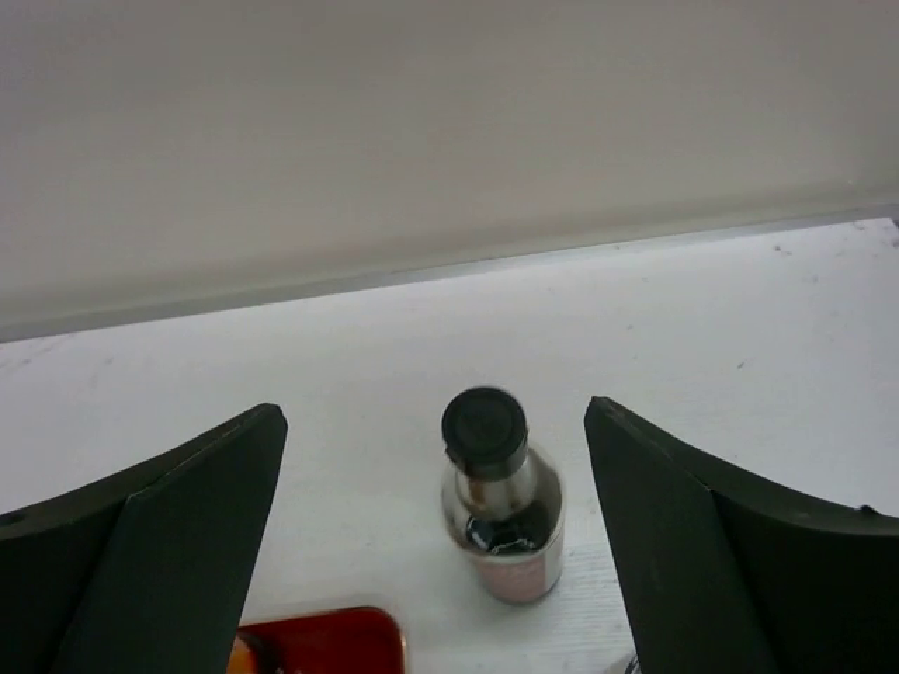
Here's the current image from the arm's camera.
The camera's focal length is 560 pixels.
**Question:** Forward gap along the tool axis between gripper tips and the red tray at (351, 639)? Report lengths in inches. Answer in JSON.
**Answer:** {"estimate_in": 0.3}

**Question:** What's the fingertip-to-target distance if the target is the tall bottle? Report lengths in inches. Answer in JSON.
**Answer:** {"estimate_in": 3.6}

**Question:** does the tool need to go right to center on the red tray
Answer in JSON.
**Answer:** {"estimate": false}

